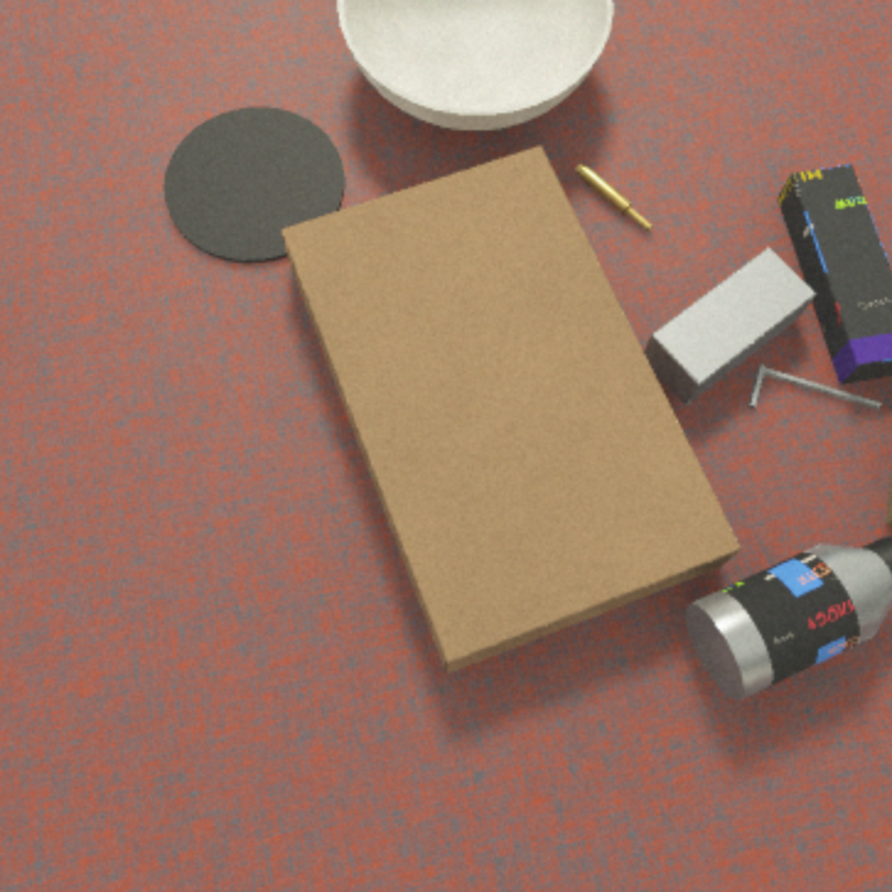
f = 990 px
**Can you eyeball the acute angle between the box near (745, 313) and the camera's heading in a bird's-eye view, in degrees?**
49

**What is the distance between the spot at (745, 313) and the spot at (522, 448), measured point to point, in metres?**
0.144

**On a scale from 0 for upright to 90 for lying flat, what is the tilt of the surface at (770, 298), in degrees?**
90

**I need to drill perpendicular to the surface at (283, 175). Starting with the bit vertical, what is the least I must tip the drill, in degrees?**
0

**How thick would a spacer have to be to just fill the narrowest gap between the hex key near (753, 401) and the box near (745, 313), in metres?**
0.007

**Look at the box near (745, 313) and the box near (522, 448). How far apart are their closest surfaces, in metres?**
0.011

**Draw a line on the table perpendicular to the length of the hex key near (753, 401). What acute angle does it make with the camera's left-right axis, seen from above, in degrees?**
73

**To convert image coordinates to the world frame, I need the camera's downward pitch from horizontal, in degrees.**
70

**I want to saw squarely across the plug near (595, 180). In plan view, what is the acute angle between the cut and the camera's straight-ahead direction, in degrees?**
46

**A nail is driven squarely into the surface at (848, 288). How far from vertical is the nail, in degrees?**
1

